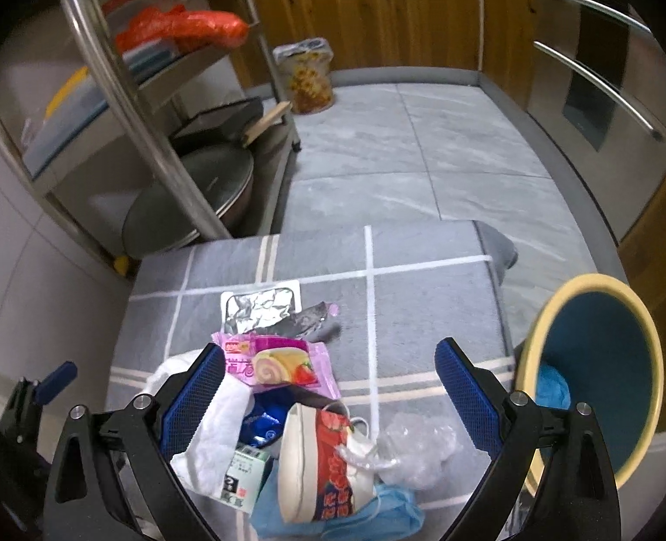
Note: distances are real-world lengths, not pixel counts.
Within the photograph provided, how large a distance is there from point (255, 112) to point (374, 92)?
0.700 meters

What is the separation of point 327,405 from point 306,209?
1.849ft

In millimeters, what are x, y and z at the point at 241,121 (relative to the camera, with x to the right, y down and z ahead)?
(-229, -375, 572)

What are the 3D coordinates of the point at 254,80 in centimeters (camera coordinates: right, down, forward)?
(-39.9, -97.1, 108.0)

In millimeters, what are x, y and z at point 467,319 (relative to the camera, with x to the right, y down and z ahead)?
(134, 49, 241)

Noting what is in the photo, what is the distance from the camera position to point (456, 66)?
917 millimetres

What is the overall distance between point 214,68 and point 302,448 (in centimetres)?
131.8

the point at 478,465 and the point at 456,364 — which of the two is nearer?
the point at 456,364

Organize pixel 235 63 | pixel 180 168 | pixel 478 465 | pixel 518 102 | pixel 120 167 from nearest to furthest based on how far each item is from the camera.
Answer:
pixel 478 465 → pixel 180 168 → pixel 120 167 → pixel 518 102 → pixel 235 63

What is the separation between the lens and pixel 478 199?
610 millimetres

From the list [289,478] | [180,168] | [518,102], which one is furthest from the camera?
[518,102]

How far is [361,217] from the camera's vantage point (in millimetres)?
638

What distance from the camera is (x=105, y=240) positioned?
48.1 cm

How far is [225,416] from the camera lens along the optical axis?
0.593 feet

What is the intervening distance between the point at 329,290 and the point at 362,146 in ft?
2.205

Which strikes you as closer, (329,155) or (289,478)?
(289,478)

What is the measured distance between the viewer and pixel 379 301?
0.889 ft

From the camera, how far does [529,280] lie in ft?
1.556

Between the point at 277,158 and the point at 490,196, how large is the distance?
1.883 feet

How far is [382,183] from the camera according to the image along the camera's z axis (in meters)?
0.692

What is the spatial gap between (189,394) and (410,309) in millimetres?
225

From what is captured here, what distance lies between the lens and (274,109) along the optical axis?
0.591 meters

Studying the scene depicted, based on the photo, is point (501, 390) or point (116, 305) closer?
point (501, 390)
